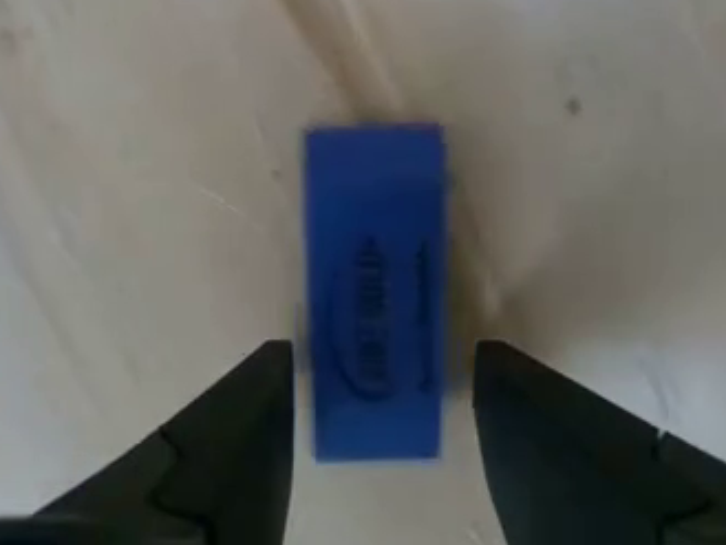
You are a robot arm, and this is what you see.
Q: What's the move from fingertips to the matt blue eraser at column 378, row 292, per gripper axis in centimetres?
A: left: 0.2; up: 1.2; forward: 0.2
